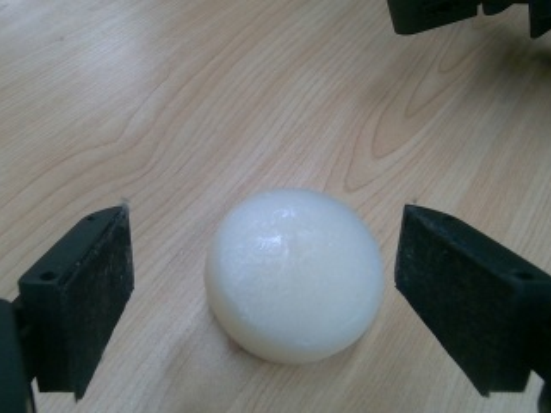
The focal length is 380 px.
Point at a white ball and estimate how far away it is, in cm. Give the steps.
Pixel: (295, 264)
Endpoints: (205, 276), (381, 276)
Size in pixels = 381 - 205 = 176 px
Real size ≈ 6.2 cm
Distance from the camera = focal length × real size / size in pixels = 380 × 6.2 / 176 = 13.4 cm
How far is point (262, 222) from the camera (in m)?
0.14
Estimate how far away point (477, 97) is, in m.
0.22
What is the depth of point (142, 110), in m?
0.22
